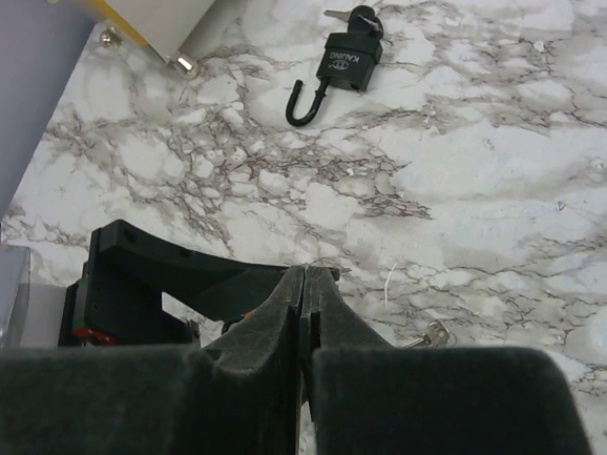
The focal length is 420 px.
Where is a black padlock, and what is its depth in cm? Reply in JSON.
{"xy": [353, 53], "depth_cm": 40.5}
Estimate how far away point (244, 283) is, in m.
0.25
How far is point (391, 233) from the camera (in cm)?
37.6
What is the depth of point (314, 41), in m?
0.46
